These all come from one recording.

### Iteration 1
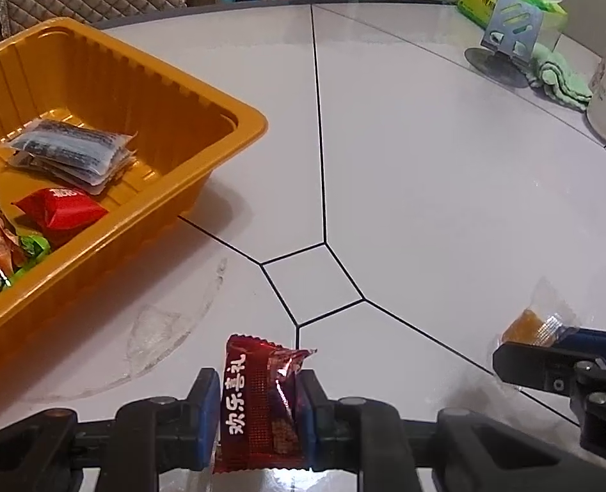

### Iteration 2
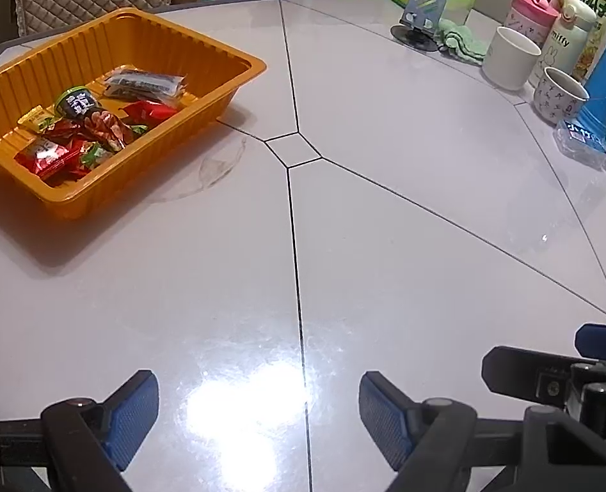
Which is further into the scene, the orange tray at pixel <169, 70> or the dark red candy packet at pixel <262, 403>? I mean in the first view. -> The orange tray is deeper.
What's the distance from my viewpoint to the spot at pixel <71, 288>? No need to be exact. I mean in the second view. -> Looks like 34 centimeters.
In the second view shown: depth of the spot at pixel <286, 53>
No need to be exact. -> I'd say 63 centimeters.
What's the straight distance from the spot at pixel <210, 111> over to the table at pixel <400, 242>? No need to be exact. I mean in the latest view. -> Around 23 centimeters.
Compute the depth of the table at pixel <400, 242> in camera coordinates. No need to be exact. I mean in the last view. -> It's 45 centimeters away.
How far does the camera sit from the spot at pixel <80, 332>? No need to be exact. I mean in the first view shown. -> About 23 centimeters from the camera.
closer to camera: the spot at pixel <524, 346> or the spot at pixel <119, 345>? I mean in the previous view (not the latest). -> Going with the spot at pixel <524, 346>.
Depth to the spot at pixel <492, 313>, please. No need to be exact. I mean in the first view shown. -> The spot at pixel <492, 313> sits about 29 centimeters away.
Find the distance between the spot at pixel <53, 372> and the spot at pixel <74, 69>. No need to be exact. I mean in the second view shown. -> Roughly 35 centimeters in a straight line.
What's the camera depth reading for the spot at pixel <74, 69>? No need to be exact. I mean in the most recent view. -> It's about 47 centimeters away.
